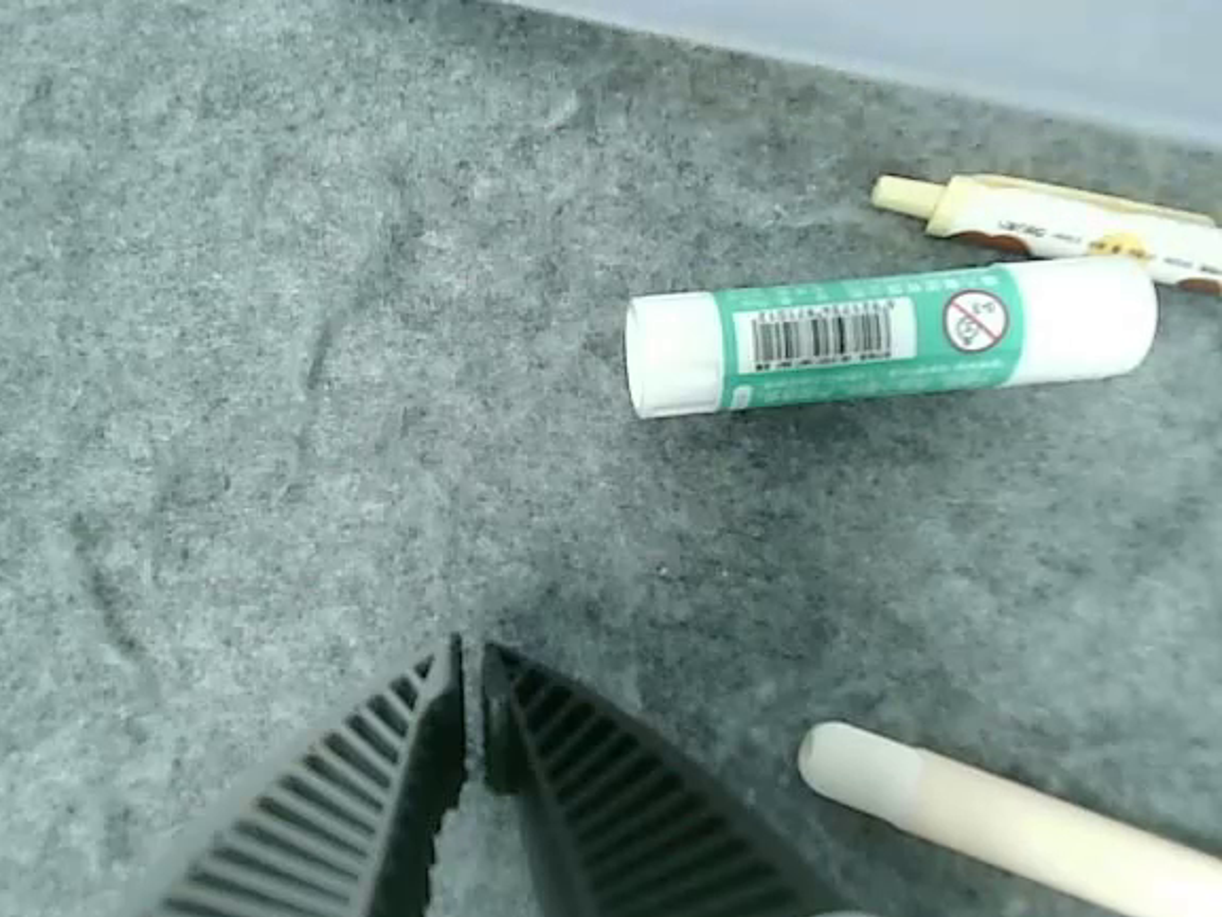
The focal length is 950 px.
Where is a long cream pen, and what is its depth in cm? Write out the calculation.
Location: (947, 803)
Edges: (1003, 867), (1032, 791)
Apparent size = √((1032 − 1003)² + (867 − 791)²) = 81 px
Real size ≈ 1.2 cm
Distance = focal length × real size / apparent size = 950 × 1.2 / 81 = 14.1 cm
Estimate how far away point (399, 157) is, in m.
0.18
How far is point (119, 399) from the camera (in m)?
0.17
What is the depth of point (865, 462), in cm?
16.3
